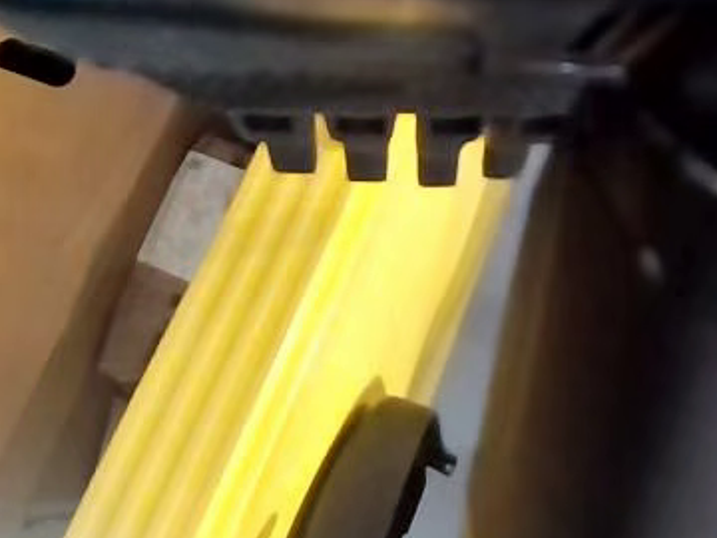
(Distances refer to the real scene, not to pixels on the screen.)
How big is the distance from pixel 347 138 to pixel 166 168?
0.394 m

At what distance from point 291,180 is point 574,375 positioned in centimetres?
17.0

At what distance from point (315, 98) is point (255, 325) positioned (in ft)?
0.483

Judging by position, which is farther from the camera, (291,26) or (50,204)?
(50,204)

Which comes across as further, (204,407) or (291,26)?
(204,407)

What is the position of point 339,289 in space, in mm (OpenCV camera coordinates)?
(-7, 8, 231)

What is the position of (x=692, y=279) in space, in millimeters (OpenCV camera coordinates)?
(26, 1, 45)

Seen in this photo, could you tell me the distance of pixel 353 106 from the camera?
0.076 metres

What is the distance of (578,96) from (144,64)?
0.150 ft

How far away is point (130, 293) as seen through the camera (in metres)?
0.470

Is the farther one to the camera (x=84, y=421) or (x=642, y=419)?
(x=84, y=421)

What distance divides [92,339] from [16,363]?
55 millimetres

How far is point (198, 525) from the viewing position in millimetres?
207

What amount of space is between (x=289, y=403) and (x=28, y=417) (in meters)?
0.323

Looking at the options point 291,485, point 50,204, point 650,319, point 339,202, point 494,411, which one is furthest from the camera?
point 50,204

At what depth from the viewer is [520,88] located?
0.063 meters

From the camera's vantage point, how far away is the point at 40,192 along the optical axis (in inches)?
18.99

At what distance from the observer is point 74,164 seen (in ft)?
1.565

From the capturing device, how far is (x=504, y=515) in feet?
0.220

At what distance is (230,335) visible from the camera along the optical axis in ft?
0.697

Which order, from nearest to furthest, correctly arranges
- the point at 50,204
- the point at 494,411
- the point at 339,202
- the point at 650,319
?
the point at 650,319
the point at 494,411
the point at 339,202
the point at 50,204

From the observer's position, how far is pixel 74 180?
47.5cm

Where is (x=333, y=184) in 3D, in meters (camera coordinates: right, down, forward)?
(-0.009, -0.030, 0.212)
